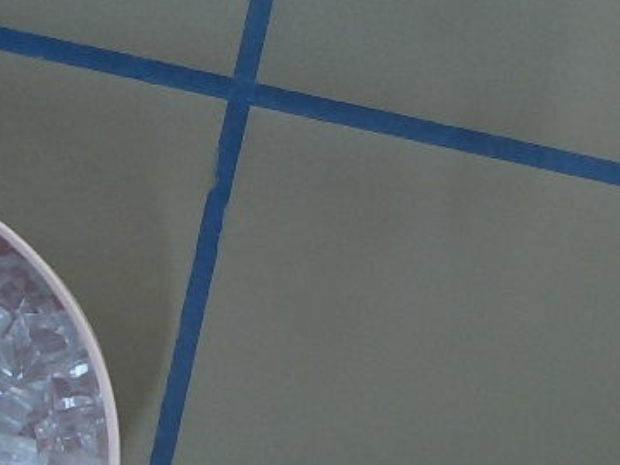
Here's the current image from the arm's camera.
1. How far back from the lens is point column 617, row 293? Tell me briefly.
Along the camera's viewing axis, point column 617, row 293 is 37.2 centimetres out.
2. Depth of point column 386, row 162 from the viewer? Tell me briefly.
The camera sees point column 386, row 162 at a depth of 36.3 centimetres.
3. Can you tell how far point column 6, row 23 is from the camera? Tell me briefly.
The distance from the camera to point column 6, row 23 is 34.9 centimetres.
4. What distance separates point column 279, row 412 from point column 131, row 409? Tell me briefly.
Straight-line distance, point column 279, row 412 to point column 131, row 409: 6.7 centimetres.
5. What is the direct line distance between point column 386, row 162 and point column 6, row 23? Tell me briefly.
The distance separating point column 386, row 162 and point column 6, row 23 is roughly 18.0 centimetres.
6. Checking: how far is point column 131, row 409 from my camera right now? Tell me briefly.
Looking through the camera, point column 131, row 409 is about 35.4 centimetres away.
7. What's the distance to point column 533, row 207 from the camera position? Tell me briefly.
The distance between the lens and point column 533, row 207 is 36.9 centimetres.
8. From the viewpoint of this shot, is point column 279, row 412 under 61 centimetres away? Yes or no?
yes
